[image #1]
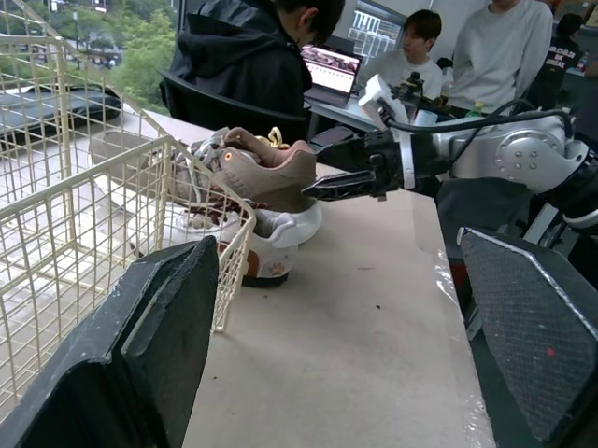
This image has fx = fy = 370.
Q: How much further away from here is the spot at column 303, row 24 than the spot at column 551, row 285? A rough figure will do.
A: Roughly 86cm farther from the camera.
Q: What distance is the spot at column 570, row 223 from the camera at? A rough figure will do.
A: About 35cm.
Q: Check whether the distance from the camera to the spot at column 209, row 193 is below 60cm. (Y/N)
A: Y
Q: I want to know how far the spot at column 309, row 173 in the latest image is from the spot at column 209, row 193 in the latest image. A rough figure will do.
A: My estimate is 11cm.
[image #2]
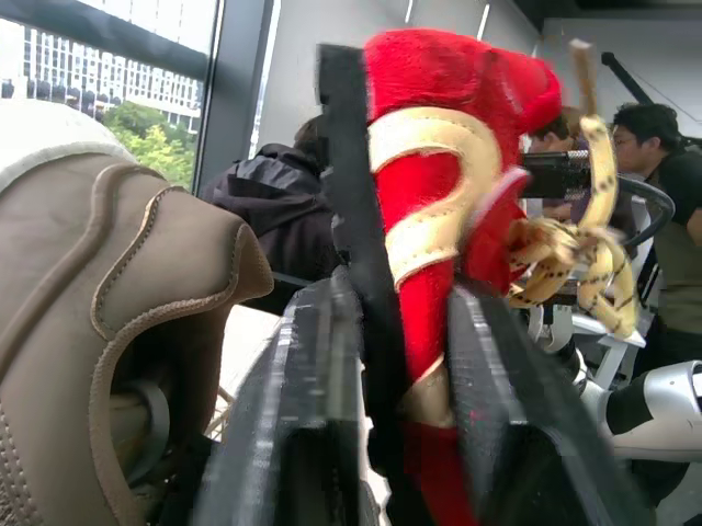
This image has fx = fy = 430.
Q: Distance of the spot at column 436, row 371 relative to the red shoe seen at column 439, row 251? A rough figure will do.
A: 2cm or so.
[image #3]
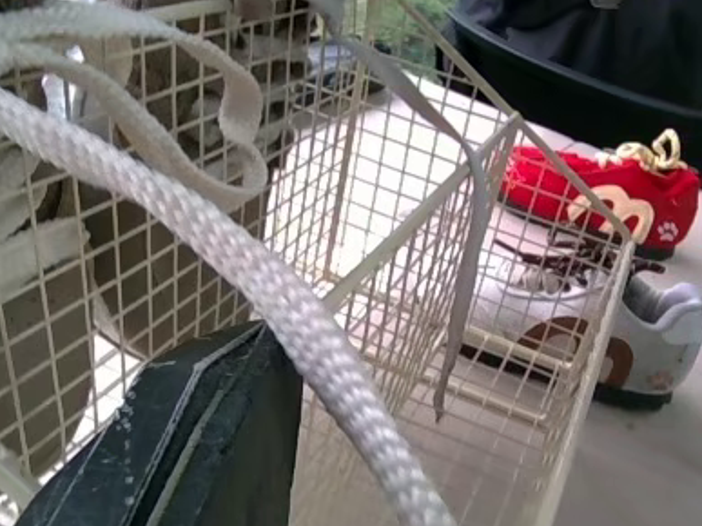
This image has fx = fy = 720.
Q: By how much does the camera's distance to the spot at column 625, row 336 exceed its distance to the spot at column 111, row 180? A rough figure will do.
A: Looks like 26cm.
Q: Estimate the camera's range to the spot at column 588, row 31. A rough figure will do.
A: About 83cm.
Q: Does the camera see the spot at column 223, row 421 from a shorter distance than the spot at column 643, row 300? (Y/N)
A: Y
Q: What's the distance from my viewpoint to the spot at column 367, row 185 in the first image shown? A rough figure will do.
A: Depth: 36cm.
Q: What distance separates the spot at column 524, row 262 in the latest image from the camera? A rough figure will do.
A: The depth is 38cm.
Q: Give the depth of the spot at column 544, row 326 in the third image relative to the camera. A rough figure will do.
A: The depth is 37cm.
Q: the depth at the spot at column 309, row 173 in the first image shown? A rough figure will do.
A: That's 39cm.
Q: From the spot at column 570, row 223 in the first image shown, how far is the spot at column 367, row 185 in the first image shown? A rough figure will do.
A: ~20cm
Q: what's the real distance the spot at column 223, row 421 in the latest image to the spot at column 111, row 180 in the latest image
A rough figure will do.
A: They're about 4cm apart.
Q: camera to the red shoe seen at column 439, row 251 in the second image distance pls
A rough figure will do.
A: Looks like 8cm.
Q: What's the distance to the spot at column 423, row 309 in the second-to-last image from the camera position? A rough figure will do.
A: About 8cm from the camera.
